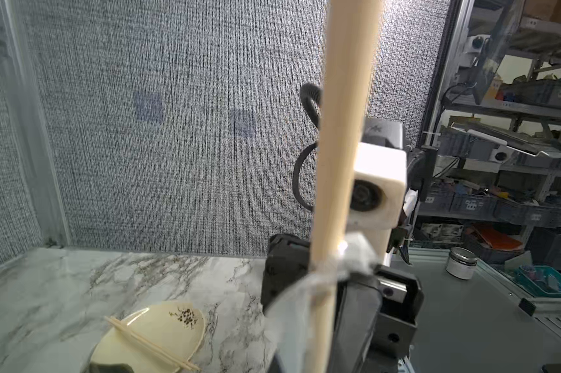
The cream plate at (172, 324) is on the left or the right of the end effector?
A. left
B. right
=> A. left
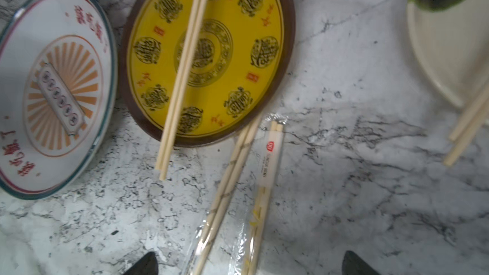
The cream plate at (463, 38) is on the left or the right of the end effector?
A. left
B. right
=> B. right
